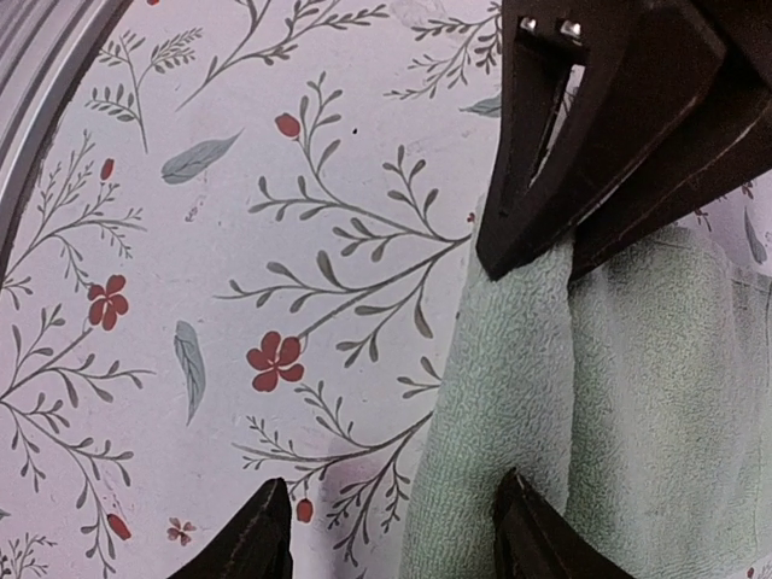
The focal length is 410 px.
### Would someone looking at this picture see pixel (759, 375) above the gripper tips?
Yes.

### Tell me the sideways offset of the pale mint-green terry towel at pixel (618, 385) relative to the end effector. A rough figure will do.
Just about 7 cm right.

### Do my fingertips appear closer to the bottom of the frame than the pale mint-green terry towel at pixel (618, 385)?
Yes.

